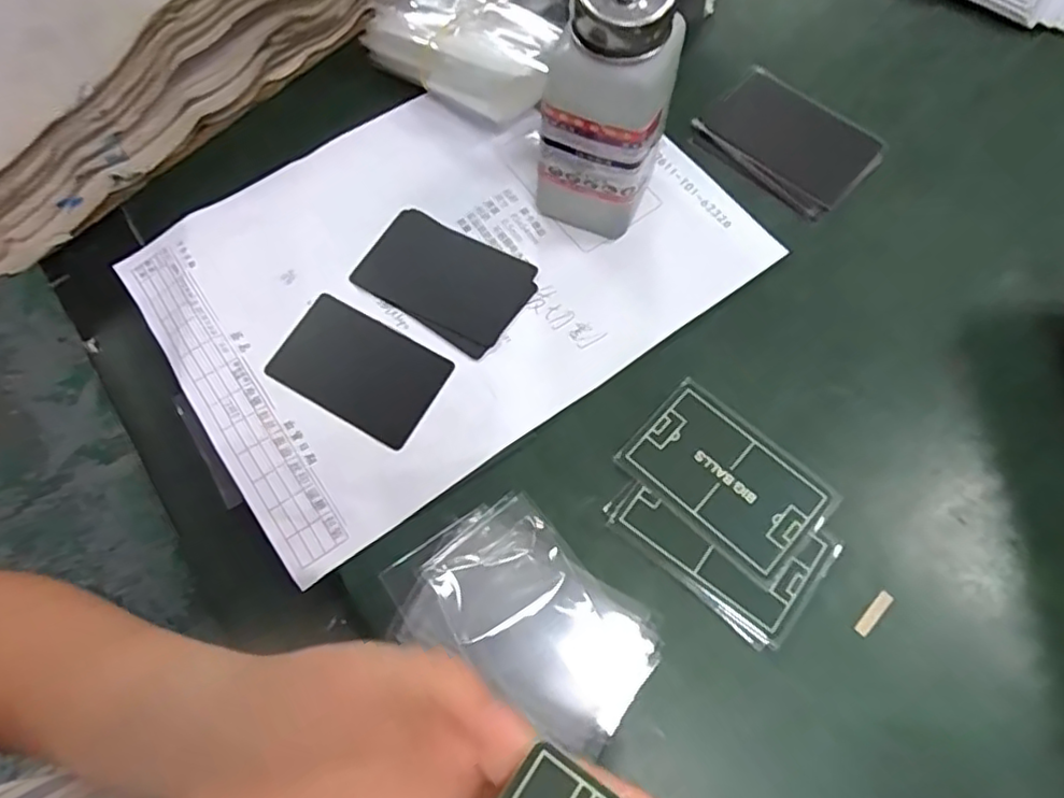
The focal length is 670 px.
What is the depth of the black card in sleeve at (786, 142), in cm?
38.4
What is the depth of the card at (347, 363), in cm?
34.3
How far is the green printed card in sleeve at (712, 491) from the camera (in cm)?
31.0
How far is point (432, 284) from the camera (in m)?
0.356
